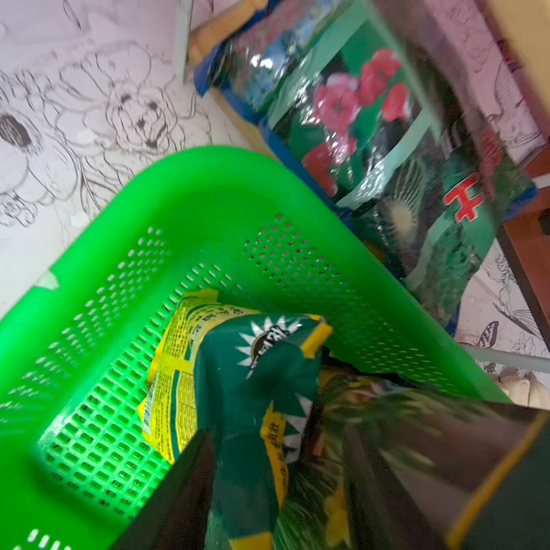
### How far do I shift left or right to line up with the basket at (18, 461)? Tell me briefly.
Around 0.163 metres left.

### What up/down adjustment of the end effector, in its own frame, centers it on the basket? Tell me briefly.
Around 0.096 metres down, I think.

